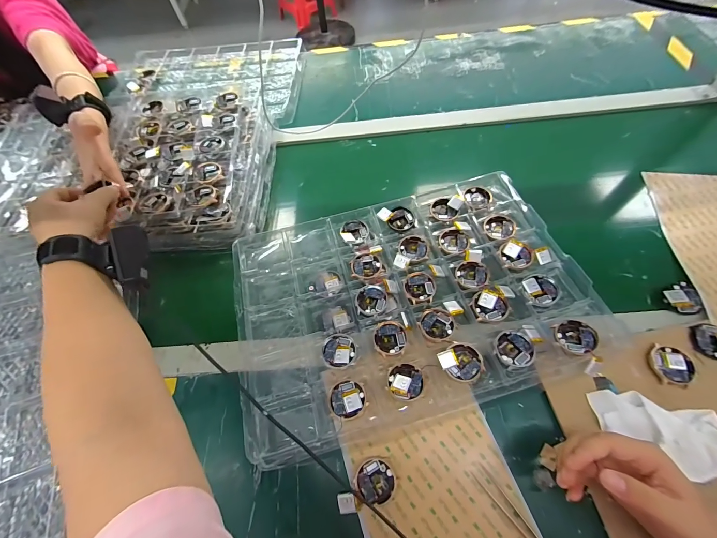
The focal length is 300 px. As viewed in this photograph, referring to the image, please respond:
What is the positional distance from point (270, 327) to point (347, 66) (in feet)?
2.13

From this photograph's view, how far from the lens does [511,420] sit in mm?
355

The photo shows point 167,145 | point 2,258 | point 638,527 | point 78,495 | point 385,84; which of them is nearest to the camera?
point 78,495

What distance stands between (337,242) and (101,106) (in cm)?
43.2

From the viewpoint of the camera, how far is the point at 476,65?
689 millimetres

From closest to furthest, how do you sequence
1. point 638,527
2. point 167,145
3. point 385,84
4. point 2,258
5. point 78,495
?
point 78,495, point 638,527, point 2,258, point 167,145, point 385,84

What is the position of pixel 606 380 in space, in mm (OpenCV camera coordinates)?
(290, 131, 356)

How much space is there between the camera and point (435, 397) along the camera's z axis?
0.37 m

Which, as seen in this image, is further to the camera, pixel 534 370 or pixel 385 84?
pixel 385 84

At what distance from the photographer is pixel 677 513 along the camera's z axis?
23.1 centimetres

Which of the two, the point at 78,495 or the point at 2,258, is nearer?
the point at 78,495

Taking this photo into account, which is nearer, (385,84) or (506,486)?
(506,486)

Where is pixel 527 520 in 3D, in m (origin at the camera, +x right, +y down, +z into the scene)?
(0.172, 0.256, 0.310)

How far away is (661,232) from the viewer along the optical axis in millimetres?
459

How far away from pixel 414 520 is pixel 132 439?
28.1cm

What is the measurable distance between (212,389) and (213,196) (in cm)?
28.0

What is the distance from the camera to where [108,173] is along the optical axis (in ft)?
1.36

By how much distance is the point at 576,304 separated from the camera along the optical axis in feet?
1.26

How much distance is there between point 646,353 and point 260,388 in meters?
0.47

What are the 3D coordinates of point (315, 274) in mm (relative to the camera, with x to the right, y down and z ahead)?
(-66, 9, 465)

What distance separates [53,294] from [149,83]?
0.70 m

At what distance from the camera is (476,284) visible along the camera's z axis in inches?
16.34

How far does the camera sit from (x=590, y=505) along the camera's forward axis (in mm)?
313
